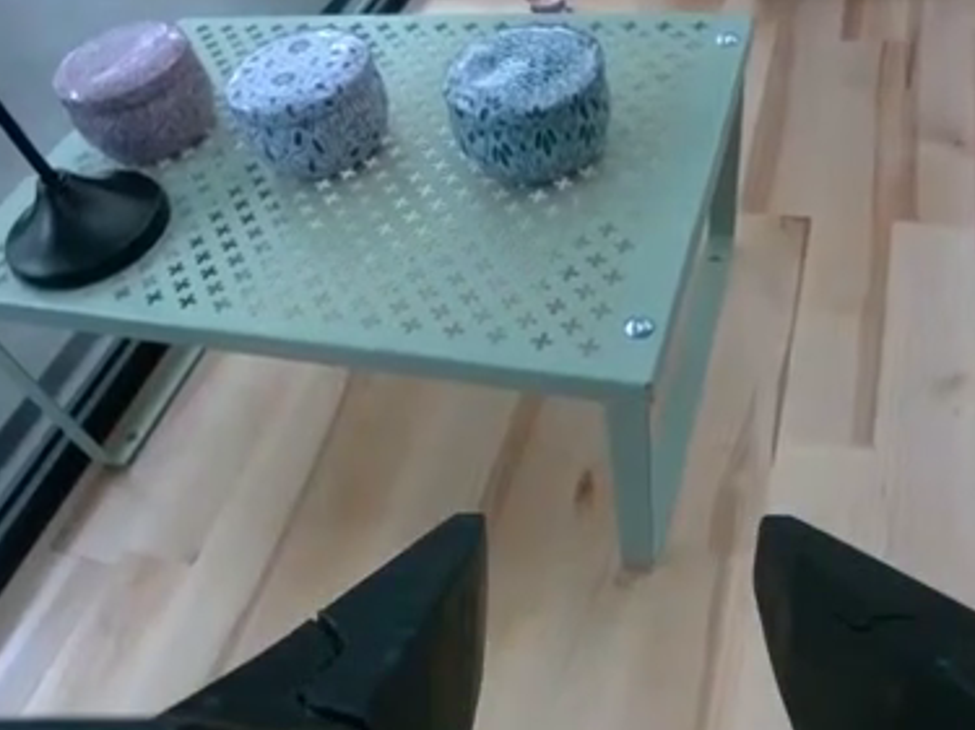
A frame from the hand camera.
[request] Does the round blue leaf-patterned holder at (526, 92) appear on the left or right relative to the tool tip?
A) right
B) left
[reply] B)
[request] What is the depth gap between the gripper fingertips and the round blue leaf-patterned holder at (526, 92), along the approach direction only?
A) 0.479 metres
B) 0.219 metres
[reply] B)
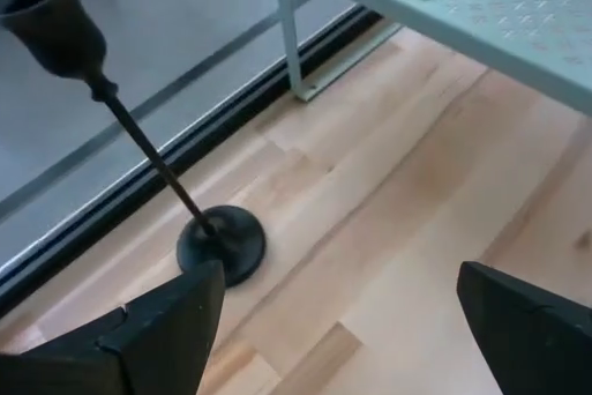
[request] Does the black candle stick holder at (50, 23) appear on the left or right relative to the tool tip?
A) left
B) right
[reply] A)
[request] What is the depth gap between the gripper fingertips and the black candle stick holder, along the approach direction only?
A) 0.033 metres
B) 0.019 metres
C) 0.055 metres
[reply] A)
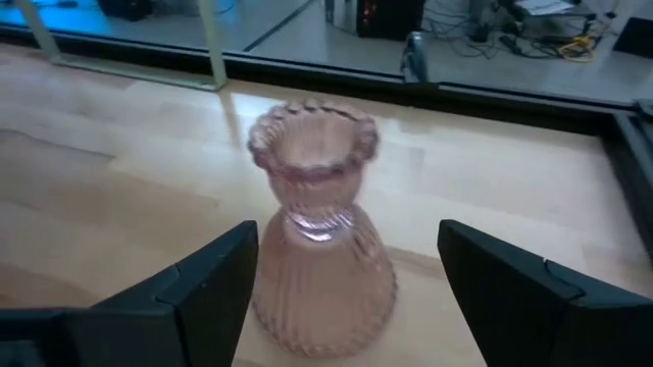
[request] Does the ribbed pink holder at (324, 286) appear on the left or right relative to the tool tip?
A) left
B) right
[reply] A)
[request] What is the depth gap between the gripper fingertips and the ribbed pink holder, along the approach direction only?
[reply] 0.013 metres
